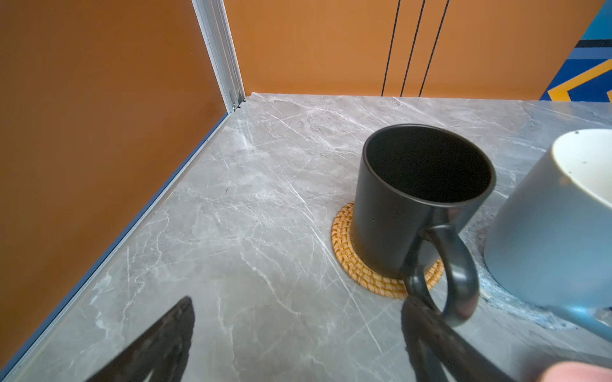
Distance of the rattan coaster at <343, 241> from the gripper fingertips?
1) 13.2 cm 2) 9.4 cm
1
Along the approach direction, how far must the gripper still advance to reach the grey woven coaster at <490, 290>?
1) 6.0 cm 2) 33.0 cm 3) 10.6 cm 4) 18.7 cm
1
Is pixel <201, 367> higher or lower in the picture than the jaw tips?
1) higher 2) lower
2
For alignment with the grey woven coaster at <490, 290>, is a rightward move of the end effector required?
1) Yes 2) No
1
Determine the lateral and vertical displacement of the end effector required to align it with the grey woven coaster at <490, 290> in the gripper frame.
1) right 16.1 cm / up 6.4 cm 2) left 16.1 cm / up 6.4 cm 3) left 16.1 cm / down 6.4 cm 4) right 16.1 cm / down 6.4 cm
4
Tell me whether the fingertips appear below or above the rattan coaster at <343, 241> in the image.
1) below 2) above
1
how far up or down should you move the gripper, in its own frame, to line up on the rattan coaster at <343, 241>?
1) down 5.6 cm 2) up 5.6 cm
1
